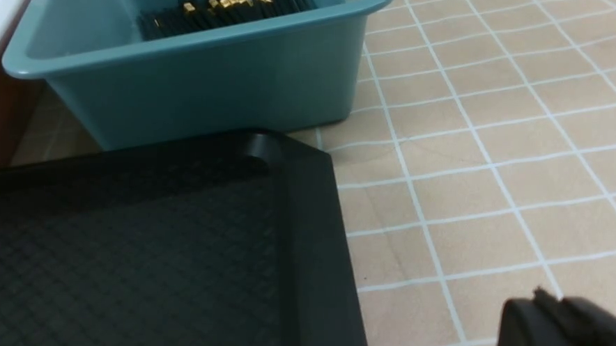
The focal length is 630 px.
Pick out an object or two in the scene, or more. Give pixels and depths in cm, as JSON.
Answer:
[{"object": "chopsticks", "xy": [225, 9], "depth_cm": 58.2}, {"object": "blue box", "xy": [203, 79], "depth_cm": 38.4}]

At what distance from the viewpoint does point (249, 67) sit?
1.256 ft

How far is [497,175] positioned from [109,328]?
23.2cm

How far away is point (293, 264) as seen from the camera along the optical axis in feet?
0.95

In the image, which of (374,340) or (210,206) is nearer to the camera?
(374,340)

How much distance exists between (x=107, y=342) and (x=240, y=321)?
0.06 m

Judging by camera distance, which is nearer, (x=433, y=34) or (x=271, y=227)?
(x=271, y=227)

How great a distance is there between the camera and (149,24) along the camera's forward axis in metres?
0.61

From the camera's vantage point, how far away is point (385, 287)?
1.037 ft

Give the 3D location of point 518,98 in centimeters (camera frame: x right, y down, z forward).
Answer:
(14.5, -5.2, 43.7)

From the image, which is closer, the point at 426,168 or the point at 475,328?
the point at 475,328

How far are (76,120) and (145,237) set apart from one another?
6.75 inches

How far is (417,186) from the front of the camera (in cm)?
37.6

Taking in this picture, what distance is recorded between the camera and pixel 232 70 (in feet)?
1.25

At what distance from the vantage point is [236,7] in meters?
0.58

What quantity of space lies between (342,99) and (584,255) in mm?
184

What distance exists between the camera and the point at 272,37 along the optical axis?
36.4cm

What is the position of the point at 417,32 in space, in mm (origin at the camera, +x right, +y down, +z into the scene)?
(94, -121, 542)
